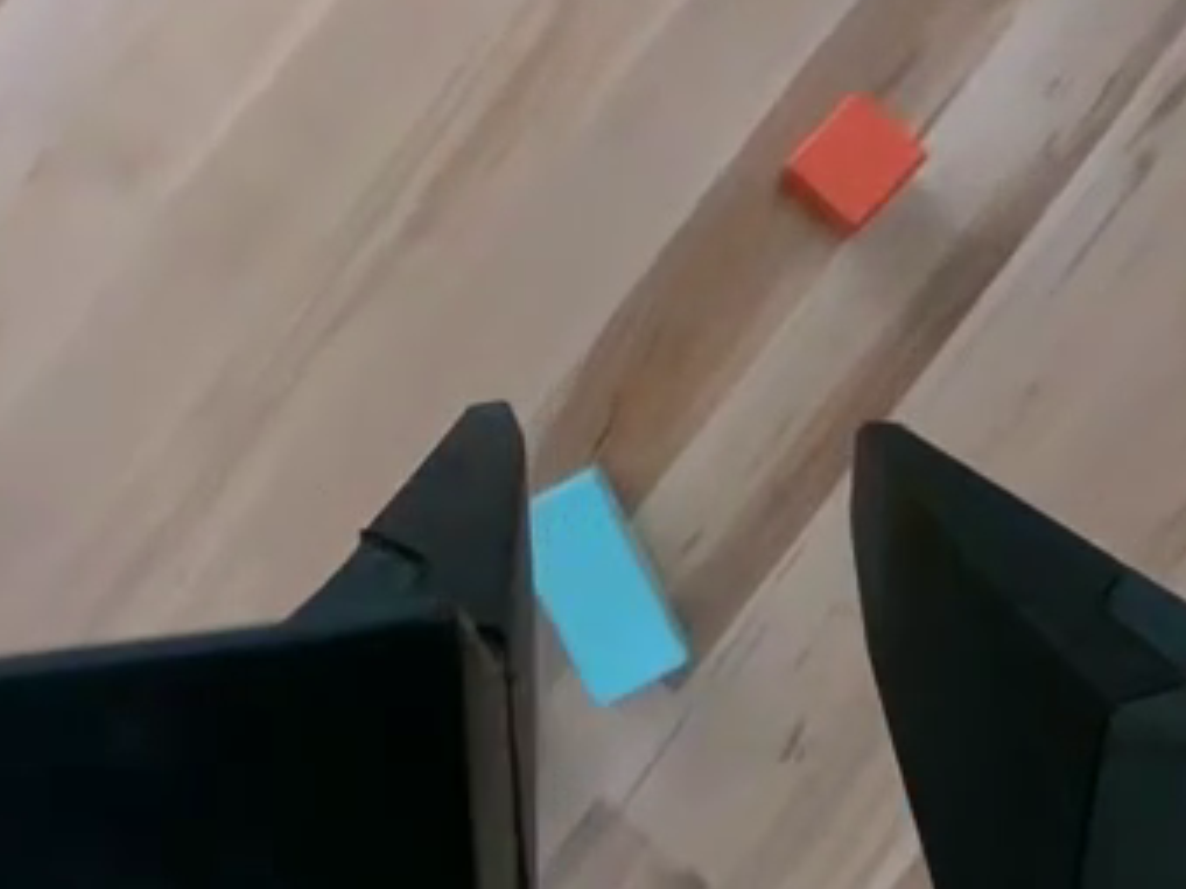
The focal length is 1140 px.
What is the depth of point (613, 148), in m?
0.353
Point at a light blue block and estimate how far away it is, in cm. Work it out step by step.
Pixel: (599, 589)
Edge pixels: (549, 492), (645, 683)
Size in pixels = √((645 - 549)² + (683 - 492)²) = 214 px
Actual size ≈ 5.9 cm
Distance = focal length · actual size / size in pixels = 1140 · 5.9 / 214 = 31.4 cm
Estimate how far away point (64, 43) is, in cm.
36.0
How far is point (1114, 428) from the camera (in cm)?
34.1
